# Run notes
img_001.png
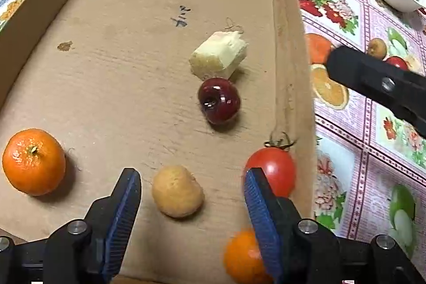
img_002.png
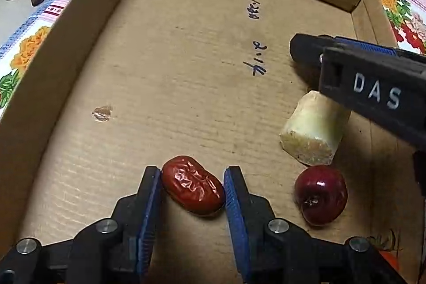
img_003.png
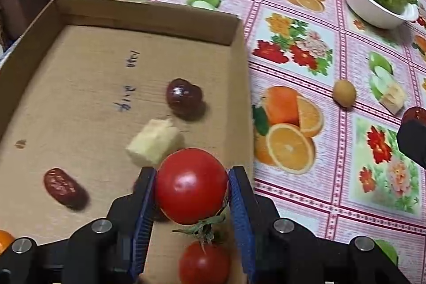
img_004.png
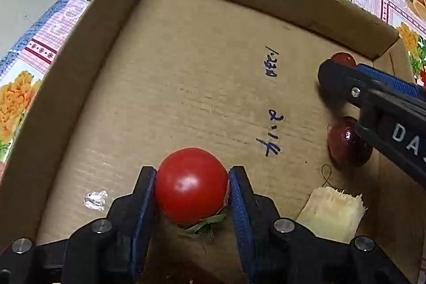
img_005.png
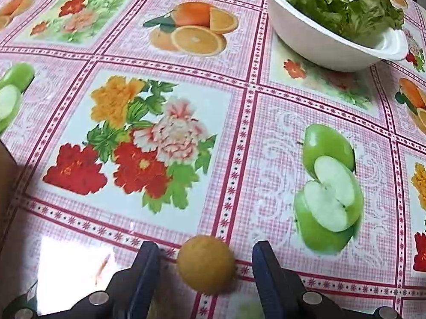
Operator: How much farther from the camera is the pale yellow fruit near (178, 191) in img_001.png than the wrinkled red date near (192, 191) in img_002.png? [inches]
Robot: 0.8
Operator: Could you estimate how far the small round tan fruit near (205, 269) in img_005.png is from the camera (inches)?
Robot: 4.2
